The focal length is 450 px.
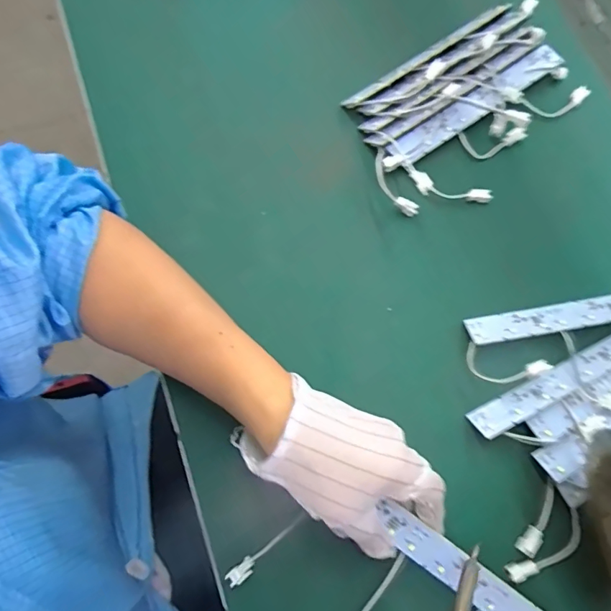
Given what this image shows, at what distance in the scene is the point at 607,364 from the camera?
0.33 meters

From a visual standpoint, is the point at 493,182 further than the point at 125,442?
No

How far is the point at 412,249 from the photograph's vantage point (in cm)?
37.4

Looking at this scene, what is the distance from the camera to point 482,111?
40.4 cm

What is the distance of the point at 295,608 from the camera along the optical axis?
0.943ft

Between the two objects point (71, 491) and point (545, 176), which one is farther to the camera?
point (545, 176)

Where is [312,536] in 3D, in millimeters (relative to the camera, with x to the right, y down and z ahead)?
(5, 153, 292)

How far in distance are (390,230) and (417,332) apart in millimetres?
89

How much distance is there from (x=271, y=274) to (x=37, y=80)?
4.316 ft

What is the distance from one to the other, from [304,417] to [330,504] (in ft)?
0.17

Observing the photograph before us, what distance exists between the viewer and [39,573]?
0.830 feet

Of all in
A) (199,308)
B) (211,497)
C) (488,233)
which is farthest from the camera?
(488,233)

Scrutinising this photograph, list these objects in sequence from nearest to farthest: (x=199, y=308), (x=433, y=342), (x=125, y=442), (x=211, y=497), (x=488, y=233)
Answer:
(x=199, y=308), (x=211, y=497), (x=433, y=342), (x=488, y=233), (x=125, y=442)

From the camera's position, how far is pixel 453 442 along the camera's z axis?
32.6 cm

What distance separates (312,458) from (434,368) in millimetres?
140

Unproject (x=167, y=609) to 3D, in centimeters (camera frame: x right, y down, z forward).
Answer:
(-11.8, 26.3, 38.6)

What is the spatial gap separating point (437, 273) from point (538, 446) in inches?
5.96

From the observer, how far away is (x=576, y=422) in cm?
32.3

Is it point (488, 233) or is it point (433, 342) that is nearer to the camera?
point (433, 342)

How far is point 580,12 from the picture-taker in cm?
46.6

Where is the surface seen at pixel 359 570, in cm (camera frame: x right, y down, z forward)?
(3.6, 17.6, 29.1)

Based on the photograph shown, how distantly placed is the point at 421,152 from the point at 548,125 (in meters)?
0.13

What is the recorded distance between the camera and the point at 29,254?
253 millimetres
